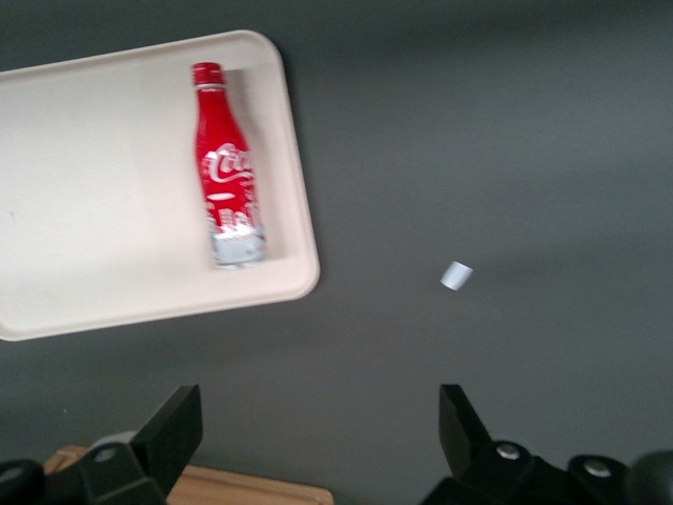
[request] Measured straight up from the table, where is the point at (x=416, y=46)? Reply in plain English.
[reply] It's 0 mm up.
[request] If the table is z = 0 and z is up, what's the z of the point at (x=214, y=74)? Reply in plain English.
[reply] It's 30 mm up.
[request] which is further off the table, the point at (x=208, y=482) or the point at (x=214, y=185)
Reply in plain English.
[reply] The point at (x=214, y=185) is higher.
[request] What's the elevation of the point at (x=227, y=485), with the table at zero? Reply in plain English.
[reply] Its height is 18 mm.
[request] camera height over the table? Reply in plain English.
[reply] It's 420 mm up.
